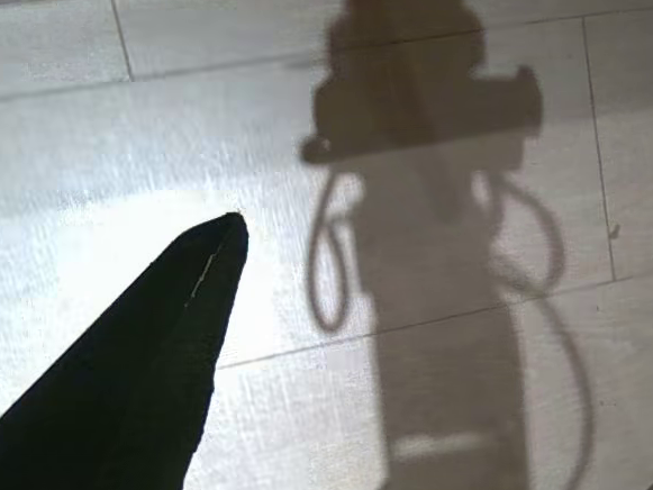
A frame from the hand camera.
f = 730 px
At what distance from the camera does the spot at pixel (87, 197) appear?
The spot at pixel (87, 197) sits about 512 millimetres away.
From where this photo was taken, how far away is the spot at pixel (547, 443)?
554 millimetres from the camera.
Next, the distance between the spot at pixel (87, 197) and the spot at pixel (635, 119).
That's roughly 389 millimetres.
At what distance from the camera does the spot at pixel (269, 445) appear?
Around 541 millimetres.
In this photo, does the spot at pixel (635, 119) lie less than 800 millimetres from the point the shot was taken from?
yes
